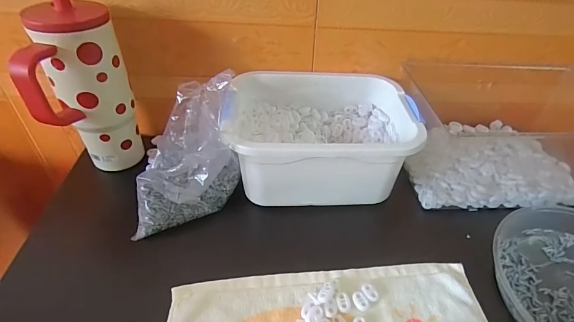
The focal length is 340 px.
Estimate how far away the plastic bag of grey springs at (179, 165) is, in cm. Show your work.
Opposite edges: (229, 69), (133, 240)
Real size ≈ 24.3 cm
Size in pixels = √((229 - 133)² + (240 - 69)²) = 196 px
Distance from the camera = focal length × real size / size in pixels = 340 × 24.3 / 196 = 42.2 cm
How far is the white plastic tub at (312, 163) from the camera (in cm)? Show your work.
Opposite edges: (222, 137), (427, 137)
Real size ≈ 29.1 cm
Size in pixels = 427 - 222 = 205 px
Distance from the camera = focal length × real size / size in pixels = 340 × 29.1 / 205 = 48.3 cm
